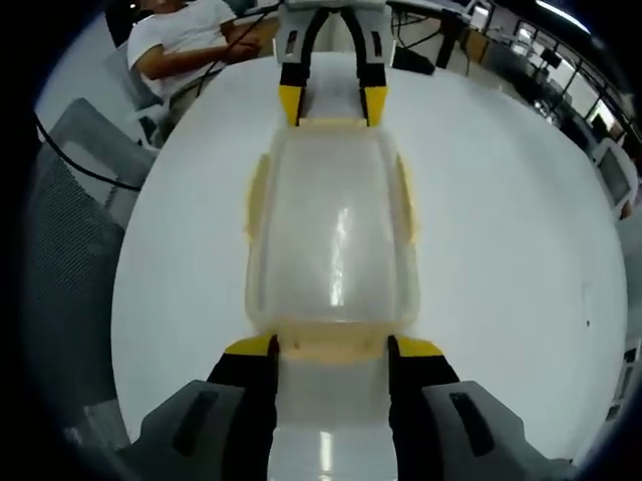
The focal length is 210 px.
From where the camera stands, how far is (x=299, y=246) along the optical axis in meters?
0.140

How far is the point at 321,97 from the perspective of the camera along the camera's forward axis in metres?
0.207

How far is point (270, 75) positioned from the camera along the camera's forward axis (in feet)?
0.790

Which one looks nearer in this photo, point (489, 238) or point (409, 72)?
point (489, 238)

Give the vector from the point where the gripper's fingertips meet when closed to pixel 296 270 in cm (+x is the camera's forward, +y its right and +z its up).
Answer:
(0.6, -3.2, 3.9)

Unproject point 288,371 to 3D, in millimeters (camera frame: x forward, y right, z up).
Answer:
(114, -26, -80)

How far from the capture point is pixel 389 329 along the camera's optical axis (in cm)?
12.1

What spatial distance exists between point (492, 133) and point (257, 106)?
0.308 meters

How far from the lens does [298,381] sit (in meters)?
0.112

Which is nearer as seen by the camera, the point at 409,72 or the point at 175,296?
the point at 175,296

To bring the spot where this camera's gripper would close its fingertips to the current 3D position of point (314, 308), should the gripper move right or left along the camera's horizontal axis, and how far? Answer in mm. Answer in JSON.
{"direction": "left", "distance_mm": 21}

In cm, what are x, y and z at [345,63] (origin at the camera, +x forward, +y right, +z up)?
(25.3, 2.6, 29.3)

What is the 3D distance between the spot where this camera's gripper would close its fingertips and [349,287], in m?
0.029

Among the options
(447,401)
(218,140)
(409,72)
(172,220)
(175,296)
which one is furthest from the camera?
(409,72)

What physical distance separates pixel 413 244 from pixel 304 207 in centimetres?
8.2

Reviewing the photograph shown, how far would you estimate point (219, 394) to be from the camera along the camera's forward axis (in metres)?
0.048

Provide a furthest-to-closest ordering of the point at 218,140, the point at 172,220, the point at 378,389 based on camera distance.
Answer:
1. the point at 218,140
2. the point at 172,220
3. the point at 378,389

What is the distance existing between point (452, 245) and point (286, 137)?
0.564ft

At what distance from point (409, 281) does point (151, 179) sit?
0.280m

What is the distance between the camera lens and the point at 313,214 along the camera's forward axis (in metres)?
0.149

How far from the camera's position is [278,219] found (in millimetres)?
147

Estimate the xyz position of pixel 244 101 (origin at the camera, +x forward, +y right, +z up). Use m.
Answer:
(0.213, -0.110, 0.183)

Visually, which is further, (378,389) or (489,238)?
(489,238)

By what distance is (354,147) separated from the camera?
0.569ft

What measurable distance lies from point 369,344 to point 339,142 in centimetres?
16.4

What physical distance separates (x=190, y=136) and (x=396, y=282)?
272 mm

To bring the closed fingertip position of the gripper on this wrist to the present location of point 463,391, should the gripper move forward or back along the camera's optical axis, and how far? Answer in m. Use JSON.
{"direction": "back", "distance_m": 0.081}
